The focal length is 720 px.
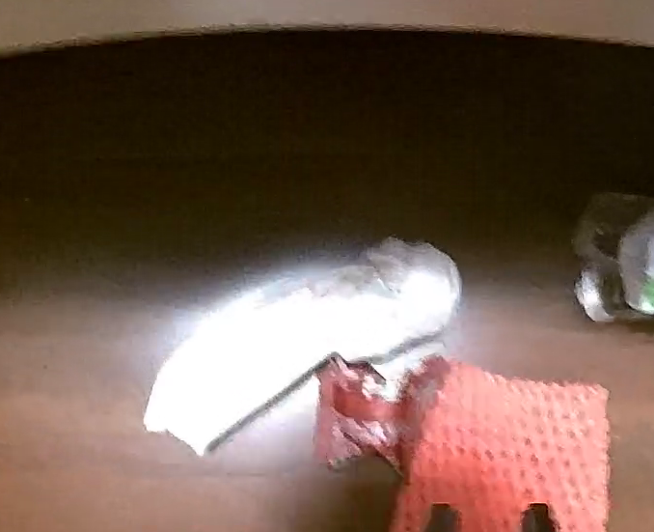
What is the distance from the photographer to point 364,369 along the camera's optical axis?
0.966 ft

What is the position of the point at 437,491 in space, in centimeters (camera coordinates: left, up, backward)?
(-4.4, -9.4, -28.8)

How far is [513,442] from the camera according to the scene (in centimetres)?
29.0

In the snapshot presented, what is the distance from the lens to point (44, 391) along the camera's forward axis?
0.312m

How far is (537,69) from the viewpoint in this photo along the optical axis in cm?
32.0

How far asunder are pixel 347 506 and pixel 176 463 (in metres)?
0.079

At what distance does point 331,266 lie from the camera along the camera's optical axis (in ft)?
1.026

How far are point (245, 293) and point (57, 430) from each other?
0.356ft

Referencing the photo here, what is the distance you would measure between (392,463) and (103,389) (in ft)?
0.437

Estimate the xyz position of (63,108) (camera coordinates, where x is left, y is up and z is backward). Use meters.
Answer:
(0.127, 0.075, -0.322)

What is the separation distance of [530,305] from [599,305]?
0.103 feet

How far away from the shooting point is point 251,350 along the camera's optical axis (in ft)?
0.926

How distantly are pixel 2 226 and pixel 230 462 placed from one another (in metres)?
0.154

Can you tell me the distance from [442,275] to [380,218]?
47 mm

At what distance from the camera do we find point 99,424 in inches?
12.22

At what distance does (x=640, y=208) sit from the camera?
0.914ft

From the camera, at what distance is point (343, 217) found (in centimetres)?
31.5

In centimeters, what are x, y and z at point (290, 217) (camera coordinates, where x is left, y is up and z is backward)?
(1.6, 2.1, -31.5)
